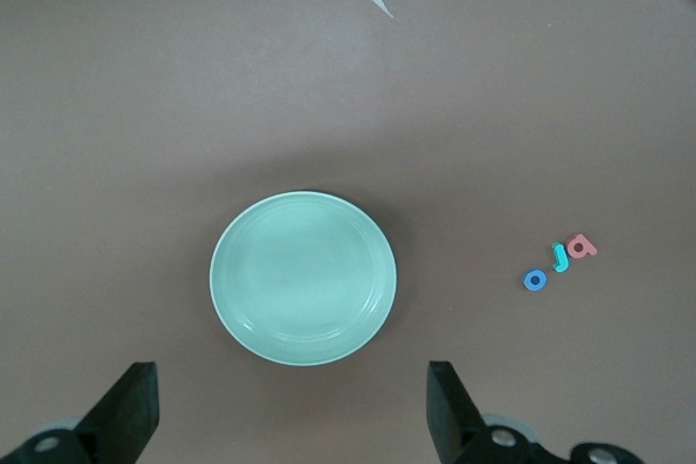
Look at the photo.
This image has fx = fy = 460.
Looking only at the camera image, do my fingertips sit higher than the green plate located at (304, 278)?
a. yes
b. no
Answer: b.
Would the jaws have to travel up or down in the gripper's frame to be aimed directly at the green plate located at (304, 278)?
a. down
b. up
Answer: a.
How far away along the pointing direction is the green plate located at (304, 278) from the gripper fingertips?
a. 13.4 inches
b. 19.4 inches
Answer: a.
